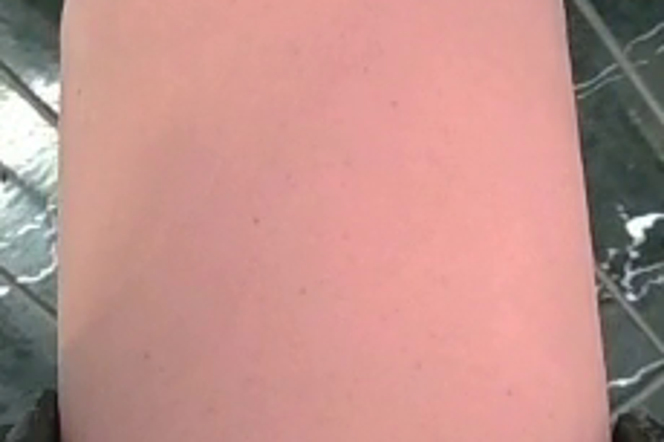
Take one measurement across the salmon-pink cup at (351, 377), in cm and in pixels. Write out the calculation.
Physical size ≈ 6.5 cm
Endpoints: (58, 386), (603, 371)
Size in the image = sqrt((603 - 58)^2 + (386 - 371)^2) = 545 px
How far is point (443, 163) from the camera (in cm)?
13.5
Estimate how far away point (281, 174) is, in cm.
13.0
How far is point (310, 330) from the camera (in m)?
0.120
